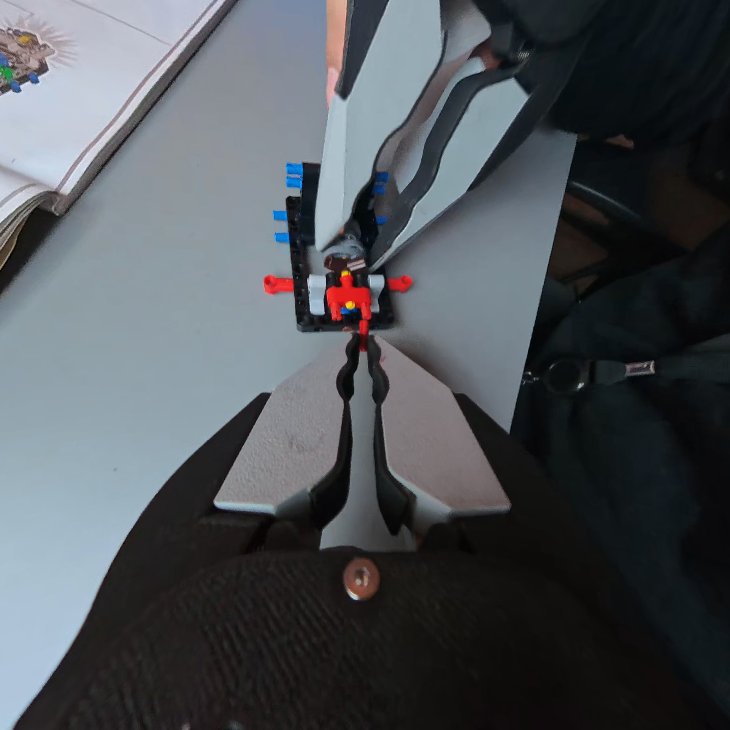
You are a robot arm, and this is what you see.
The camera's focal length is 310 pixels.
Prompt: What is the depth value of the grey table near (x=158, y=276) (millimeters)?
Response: Looks like 165mm.

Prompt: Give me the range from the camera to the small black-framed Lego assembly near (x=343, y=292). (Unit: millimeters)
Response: It's about 159mm away.

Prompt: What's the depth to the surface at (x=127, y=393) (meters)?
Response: Roughly 0.146m.

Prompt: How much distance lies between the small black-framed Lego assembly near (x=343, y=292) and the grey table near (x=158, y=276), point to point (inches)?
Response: 4.0in

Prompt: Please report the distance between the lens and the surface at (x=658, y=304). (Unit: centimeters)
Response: It's 21.5cm away.

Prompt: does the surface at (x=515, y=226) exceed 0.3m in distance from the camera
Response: No.

